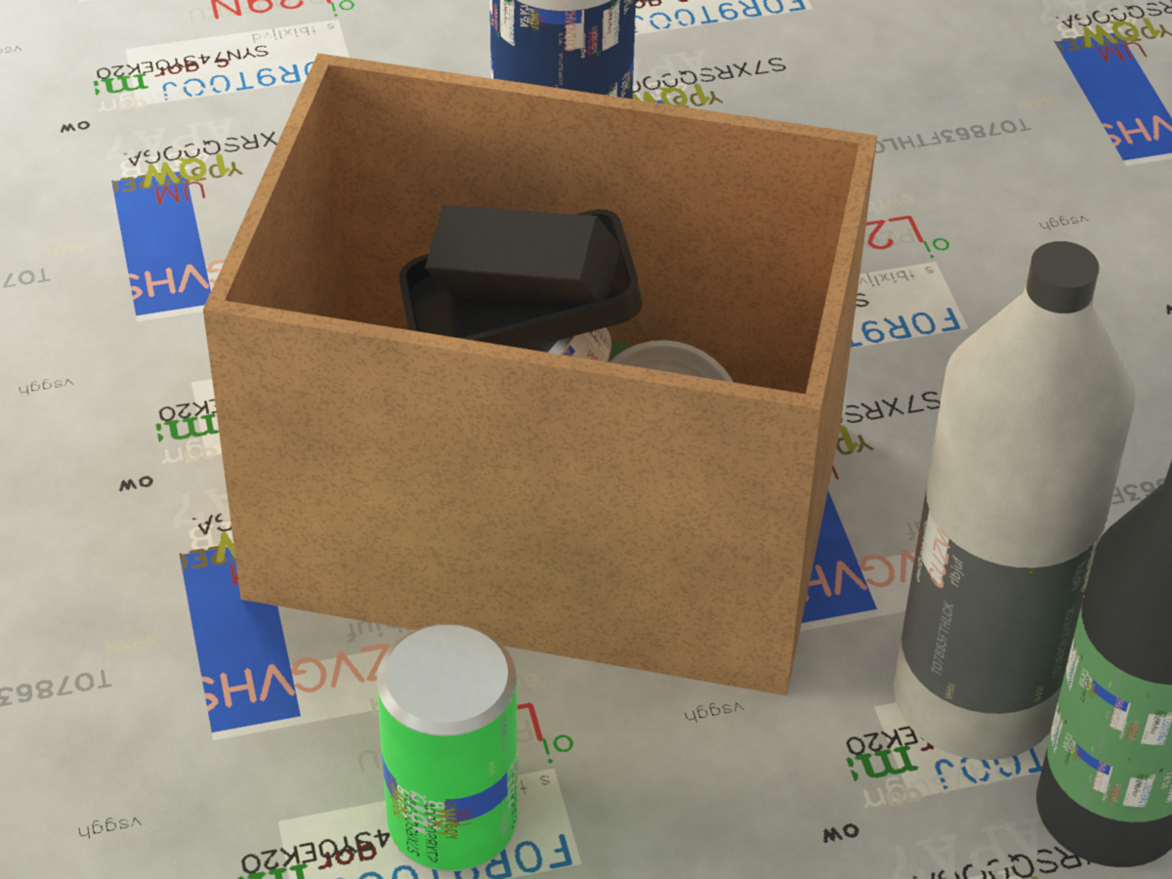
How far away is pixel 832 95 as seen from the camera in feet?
5.592

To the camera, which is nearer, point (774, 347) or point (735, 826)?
point (735, 826)

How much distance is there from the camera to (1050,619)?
4.145 feet

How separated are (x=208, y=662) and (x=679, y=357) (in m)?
0.299

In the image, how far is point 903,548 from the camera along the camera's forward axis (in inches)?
56.68

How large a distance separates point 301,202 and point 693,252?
216 millimetres

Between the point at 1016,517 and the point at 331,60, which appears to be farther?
the point at 331,60

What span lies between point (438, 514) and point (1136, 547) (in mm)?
359

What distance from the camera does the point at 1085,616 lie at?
120.8 cm

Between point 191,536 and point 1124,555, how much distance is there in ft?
1.753

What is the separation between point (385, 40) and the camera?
1736mm

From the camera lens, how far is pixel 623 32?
1548 millimetres

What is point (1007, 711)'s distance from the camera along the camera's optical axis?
1313 mm

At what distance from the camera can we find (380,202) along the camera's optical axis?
4.719ft

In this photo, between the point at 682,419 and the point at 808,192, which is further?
the point at 808,192

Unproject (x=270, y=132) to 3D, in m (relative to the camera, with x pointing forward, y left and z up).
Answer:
(1.671, 0.204, 0.198)

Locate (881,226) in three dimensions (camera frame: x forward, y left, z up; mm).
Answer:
(1619, -184, 133)
